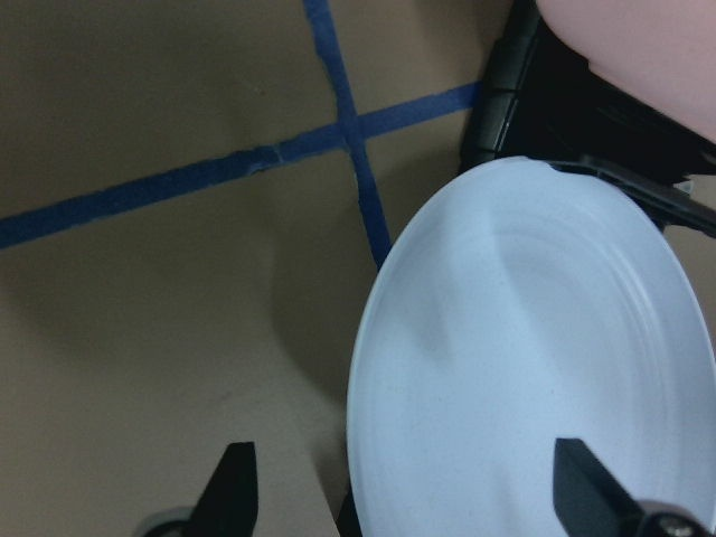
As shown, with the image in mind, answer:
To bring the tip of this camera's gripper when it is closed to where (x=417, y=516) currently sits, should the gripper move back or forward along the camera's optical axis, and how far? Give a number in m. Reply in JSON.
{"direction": "forward", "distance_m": 0.036}

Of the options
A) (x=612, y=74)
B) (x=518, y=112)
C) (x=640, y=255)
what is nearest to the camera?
(x=612, y=74)

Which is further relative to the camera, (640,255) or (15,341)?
(640,255)

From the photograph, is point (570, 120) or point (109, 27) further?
point (570, 120)

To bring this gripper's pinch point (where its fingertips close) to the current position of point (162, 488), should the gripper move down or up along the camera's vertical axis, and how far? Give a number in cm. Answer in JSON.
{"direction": "down", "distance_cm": 3.1}

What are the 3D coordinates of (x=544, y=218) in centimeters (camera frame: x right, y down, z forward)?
(7.6, -2.2, 21.6)

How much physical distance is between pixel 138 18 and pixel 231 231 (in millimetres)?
79

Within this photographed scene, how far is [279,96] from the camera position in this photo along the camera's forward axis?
197 millimetres

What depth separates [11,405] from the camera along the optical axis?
18.5 centimetres

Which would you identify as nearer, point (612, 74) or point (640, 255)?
point (612, 74)

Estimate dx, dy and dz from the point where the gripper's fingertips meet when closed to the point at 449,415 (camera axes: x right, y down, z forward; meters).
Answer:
(0.023, 0.001, 0.048)

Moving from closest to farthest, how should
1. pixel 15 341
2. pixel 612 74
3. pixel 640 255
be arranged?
pixel 612 74
pixel 15 341
pixel 640 255

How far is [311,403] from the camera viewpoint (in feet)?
0.74

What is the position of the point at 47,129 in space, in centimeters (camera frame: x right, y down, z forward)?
(-10.5, -4.8, 17.4)

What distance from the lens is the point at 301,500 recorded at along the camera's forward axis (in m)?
0.23

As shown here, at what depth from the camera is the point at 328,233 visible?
21.4 cm

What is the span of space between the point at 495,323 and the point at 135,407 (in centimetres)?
14.7

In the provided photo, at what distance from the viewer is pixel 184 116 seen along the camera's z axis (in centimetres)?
18.8

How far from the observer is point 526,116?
0.21 metres

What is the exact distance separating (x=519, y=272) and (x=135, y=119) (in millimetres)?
160

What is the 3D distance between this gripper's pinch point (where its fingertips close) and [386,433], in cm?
2.9

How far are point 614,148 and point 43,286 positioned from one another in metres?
0.23

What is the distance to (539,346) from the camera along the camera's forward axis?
0.752ft

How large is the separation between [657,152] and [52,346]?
0.26m

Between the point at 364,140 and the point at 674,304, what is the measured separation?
0.534 feet

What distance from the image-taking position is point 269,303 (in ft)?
0.69

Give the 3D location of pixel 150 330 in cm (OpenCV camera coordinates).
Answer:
(-8.0, 2.3, 19.7)
